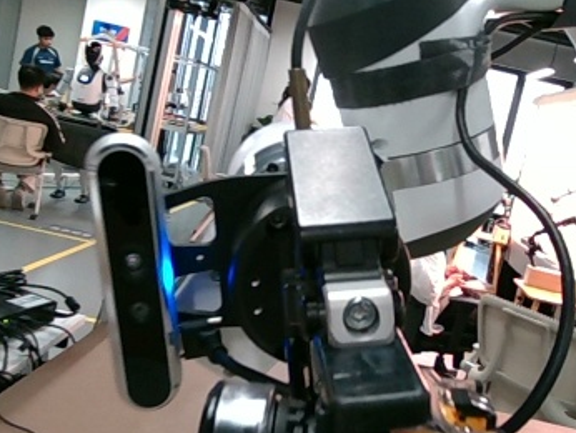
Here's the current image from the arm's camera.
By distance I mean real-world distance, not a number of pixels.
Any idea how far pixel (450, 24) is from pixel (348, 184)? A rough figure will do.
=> 208 millimeters
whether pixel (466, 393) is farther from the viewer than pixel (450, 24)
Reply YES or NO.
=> NO
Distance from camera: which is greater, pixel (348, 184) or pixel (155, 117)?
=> Pixel (155, 117)
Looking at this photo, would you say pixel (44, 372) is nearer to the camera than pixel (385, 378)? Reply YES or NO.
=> NO
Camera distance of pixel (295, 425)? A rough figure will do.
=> 160 millimeters
